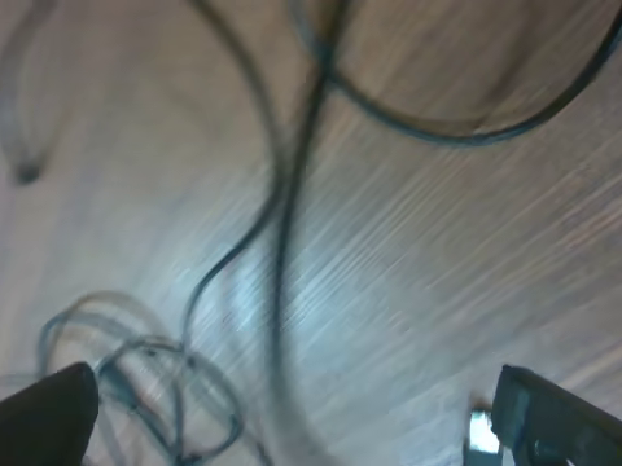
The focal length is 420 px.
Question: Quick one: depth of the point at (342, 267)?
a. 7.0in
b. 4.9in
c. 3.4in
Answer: a.

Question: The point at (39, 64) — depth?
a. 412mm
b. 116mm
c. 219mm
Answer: c.

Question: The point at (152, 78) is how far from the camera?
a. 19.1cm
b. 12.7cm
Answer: a.

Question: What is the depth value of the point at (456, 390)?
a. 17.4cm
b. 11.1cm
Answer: a.

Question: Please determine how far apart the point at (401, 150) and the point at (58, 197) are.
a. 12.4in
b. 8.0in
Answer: b.

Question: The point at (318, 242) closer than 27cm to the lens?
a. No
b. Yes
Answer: b.

